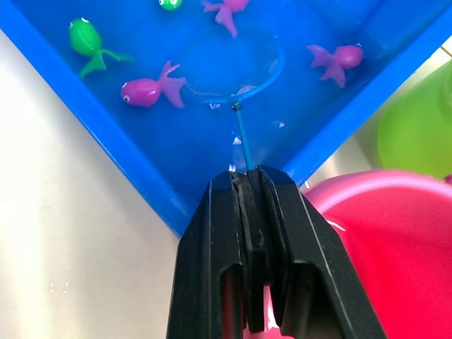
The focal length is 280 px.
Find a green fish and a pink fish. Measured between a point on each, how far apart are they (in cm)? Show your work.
Green fish: at (85, 38), depth ≈ 17.2 cm
Pink fish: at (140, 92), depth ≈ 17.0 cm
Difference across the image ≈ 4.9 cm
Depth difference = 17.2 - 17.0 = 0.2 cm
Total distance = √(difference across the image² + depth difference²) = √(4.9² + 0.2²) = 4.9 cm
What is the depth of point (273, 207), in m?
0.067
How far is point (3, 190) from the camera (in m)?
0.175
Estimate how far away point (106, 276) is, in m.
0.170
